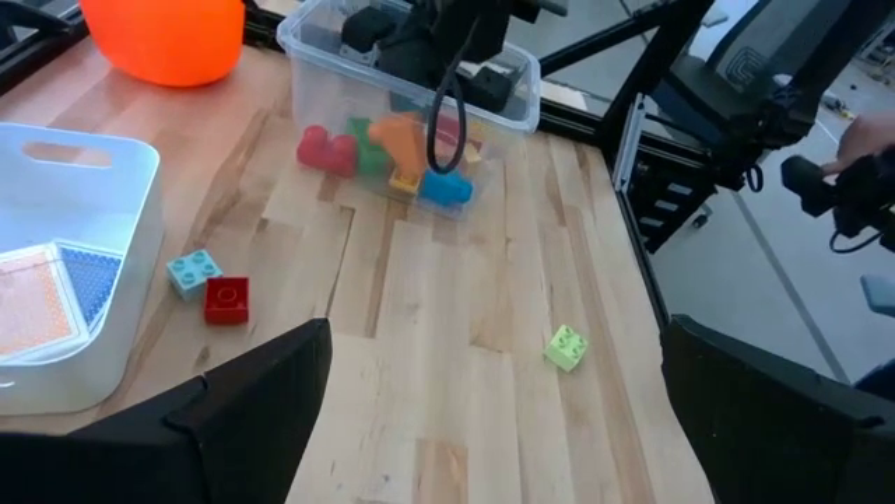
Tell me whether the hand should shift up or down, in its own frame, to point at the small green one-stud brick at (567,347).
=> Down
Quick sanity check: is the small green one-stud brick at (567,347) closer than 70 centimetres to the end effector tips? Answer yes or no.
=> Yes
